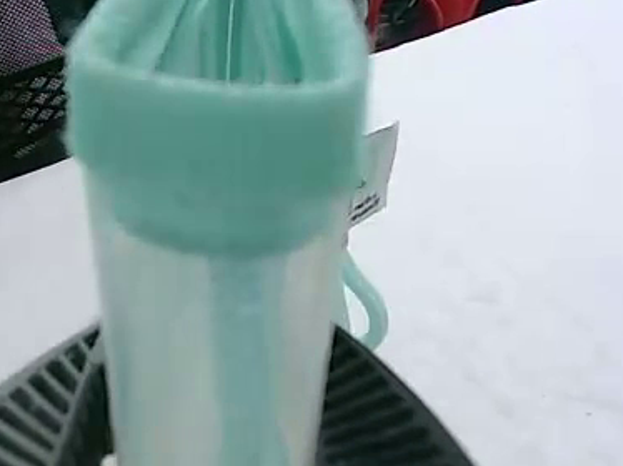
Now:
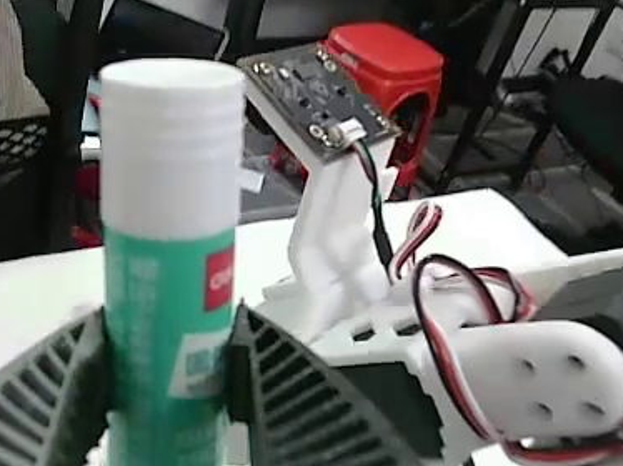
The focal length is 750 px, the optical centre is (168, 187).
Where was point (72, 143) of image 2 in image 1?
hidden
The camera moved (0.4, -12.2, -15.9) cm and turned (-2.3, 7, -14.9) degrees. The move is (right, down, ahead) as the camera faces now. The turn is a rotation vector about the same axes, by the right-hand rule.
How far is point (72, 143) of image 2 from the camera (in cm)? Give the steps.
In image 1: hidden, so can't triangulate
Estimated depth ≈ 84.9 cm
